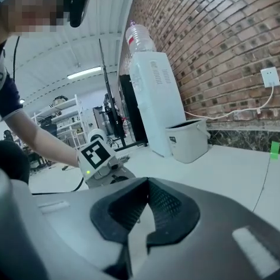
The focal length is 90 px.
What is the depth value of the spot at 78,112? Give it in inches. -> 108.7 inches
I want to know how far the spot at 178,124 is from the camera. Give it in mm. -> 627 millimetres
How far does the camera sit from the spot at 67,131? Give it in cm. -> 246.4 centimetres
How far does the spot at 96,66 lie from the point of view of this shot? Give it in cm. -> 264.2 centimetres
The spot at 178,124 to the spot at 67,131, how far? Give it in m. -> 3.183 metres
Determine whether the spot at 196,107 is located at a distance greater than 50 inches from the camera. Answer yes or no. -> no
